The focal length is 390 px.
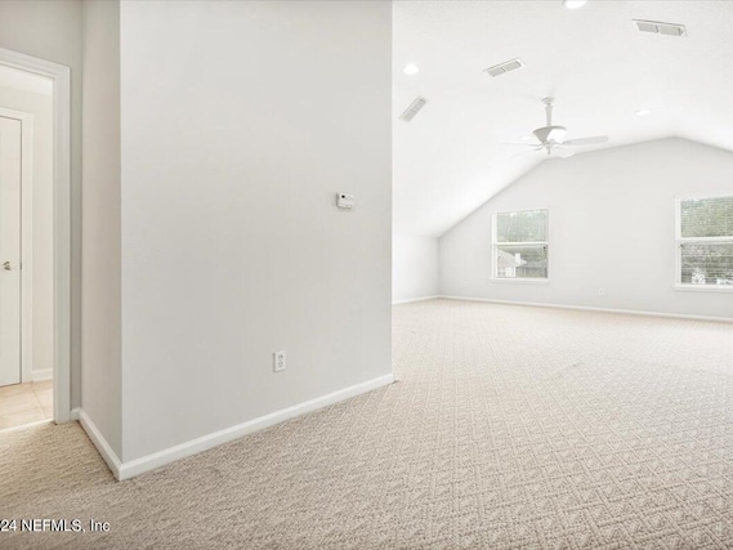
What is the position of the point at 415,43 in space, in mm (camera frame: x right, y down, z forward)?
(435, -2033, 3362)

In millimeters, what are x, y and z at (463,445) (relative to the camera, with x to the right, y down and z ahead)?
(498, 870, 1953)

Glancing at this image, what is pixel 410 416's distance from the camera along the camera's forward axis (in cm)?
232

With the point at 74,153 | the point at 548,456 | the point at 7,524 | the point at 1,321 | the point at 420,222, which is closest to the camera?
the point at 7,524

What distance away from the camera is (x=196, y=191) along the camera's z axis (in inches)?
73.3

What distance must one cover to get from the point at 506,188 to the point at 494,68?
427cm

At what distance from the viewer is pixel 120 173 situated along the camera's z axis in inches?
65.9

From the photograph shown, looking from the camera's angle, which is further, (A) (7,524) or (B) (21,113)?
(B) (21,113)

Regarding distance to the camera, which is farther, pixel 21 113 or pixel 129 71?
pixel 21 113

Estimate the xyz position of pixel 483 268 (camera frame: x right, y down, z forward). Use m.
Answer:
(2.50, -0.14, 8.08)

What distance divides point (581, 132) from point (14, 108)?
21.1 feet

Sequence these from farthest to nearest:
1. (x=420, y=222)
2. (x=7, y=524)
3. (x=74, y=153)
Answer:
1. (x=420, y=222)
2. (x=74, y=153)
3. (x=7, y=524)

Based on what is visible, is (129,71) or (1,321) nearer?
(129,71)

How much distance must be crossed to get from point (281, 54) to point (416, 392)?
230 cm

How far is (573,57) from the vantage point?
3465 millimetres

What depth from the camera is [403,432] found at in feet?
6.94

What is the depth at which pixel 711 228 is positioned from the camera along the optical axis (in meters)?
5.58

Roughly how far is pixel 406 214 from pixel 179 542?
20.5 feet

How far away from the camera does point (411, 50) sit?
11.4 ft

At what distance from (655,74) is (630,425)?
3437mm

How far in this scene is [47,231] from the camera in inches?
126

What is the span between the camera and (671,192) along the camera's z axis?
5855 millimetres

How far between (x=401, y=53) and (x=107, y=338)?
3.26 m
